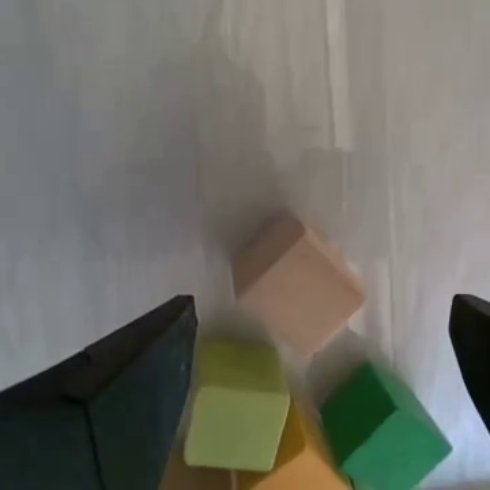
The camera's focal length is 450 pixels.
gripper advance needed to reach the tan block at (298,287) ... 1.0 inches
